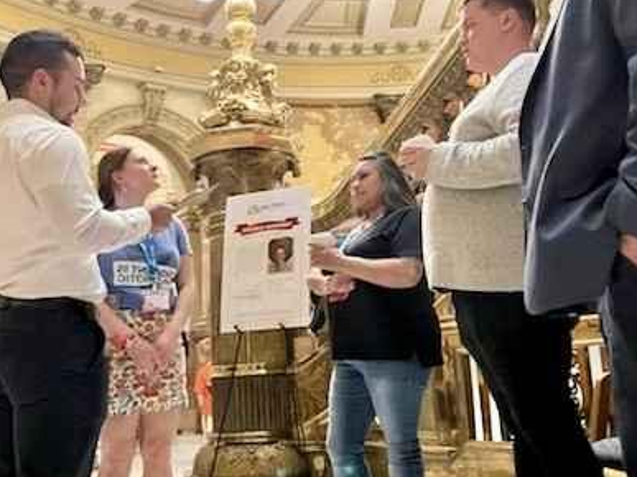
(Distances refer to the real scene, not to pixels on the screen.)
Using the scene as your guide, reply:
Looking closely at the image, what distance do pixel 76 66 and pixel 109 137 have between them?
424 inches

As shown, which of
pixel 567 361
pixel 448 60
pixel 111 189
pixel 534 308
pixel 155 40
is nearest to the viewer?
pixel 534 308

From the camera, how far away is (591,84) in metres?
1.45

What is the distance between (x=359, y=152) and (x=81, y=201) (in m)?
12.3

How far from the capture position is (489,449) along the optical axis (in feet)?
12.9

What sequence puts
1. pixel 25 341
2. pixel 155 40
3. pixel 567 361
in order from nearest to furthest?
pixel 25 341
pixel 567 361
pixel 155 40

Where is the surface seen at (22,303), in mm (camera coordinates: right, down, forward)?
(-689, 151, 1897)

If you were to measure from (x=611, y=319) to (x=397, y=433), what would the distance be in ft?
5.28

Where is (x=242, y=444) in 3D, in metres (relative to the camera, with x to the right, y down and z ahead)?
(-0.43, 1.17, 4.68)

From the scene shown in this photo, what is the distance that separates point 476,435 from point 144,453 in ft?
6.11

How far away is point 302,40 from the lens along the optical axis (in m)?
14.1

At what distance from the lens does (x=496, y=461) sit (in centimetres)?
388

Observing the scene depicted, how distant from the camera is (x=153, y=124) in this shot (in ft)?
42.4

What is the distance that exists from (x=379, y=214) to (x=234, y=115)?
1975 millimetres

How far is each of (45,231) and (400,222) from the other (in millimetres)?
1501

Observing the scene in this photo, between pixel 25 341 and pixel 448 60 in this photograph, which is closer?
pixel 25 341

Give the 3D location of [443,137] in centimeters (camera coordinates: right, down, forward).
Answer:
(68, -56, 456)

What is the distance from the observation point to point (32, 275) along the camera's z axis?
1902 millimetres

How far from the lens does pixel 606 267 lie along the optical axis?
1.36 meters

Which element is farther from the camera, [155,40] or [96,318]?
[155,40]

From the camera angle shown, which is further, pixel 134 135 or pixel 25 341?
pixel 134 135

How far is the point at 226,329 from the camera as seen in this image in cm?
405

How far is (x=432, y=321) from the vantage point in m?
3.03
